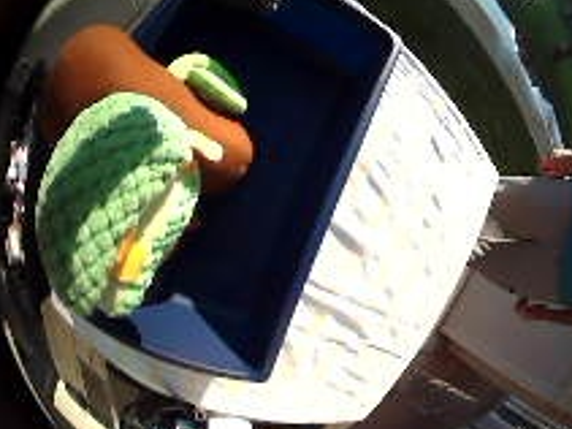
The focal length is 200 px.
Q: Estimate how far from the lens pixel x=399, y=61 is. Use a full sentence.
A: Relative to the camera, pixel x=399, y=61 sits at a depth of 9.5 in.
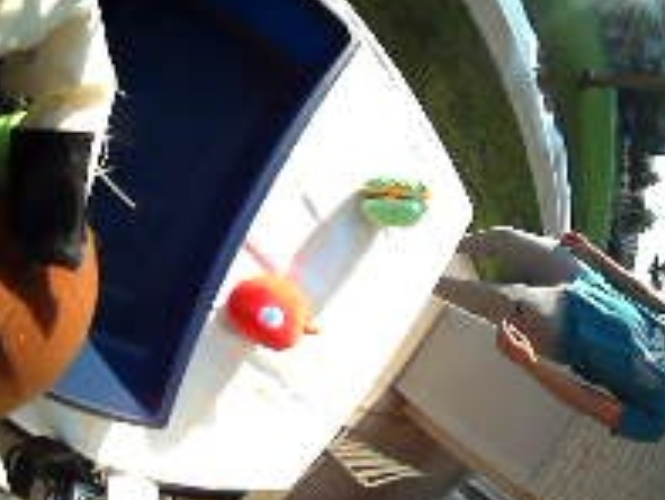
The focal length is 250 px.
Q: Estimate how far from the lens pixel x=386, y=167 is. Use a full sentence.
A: Relative to the camera, pixel x=386, y=167 sits at a depth of 13.8 in.
